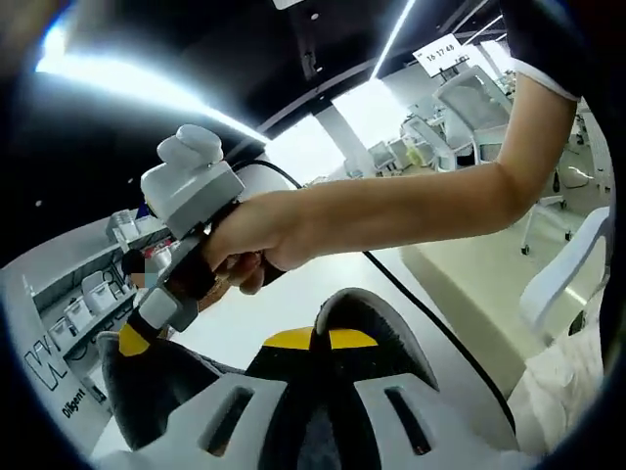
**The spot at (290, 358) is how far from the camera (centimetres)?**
7

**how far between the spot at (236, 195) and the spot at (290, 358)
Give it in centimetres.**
13

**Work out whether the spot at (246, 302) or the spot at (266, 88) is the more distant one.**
spot at (266, 88)

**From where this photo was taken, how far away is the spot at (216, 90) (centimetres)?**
236

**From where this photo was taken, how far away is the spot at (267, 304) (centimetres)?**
48

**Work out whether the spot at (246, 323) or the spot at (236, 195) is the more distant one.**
spot at (246, 323)

